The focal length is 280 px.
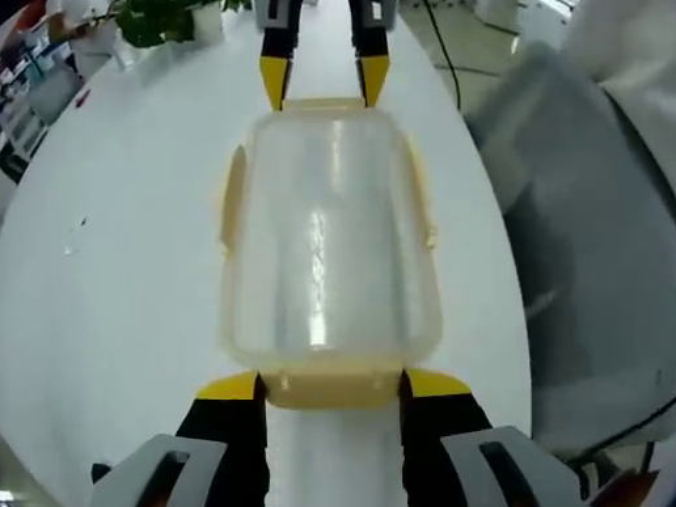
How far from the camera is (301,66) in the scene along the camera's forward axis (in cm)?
41.5

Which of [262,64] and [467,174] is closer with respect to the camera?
[262,64]

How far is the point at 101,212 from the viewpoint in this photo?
1.012ft

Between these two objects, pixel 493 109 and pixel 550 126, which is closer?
pixel 550 126

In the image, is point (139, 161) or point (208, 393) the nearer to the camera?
point (208, 393)

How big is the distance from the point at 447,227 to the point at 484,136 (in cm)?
17.4

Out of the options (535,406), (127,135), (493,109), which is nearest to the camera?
(535,406)

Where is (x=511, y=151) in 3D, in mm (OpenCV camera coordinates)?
(230, -132, 296)

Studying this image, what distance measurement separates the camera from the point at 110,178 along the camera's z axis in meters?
0.336

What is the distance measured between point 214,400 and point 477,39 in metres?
3.345

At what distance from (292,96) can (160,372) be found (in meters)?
0.412

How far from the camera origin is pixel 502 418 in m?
0.196

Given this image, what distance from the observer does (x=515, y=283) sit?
0.248 metres

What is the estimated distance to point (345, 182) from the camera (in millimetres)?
206

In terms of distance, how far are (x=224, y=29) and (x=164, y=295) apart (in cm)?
76.6

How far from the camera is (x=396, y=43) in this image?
1.470 ft

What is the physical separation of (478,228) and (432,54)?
2262 mm

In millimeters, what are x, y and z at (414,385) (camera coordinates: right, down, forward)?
(28, 48, 91)

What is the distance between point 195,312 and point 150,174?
9.17 inches

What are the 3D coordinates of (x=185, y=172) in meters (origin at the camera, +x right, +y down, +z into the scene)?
(-0.206, -0.109, 0.324)

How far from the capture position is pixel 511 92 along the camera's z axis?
0.268 metres

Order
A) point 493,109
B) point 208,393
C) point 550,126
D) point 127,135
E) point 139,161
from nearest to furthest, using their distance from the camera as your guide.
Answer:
point 208,393 < point 550,126 < point 493,109 < point 139,161 < point 127,135

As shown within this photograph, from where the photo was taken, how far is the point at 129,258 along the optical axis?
0.276 meters
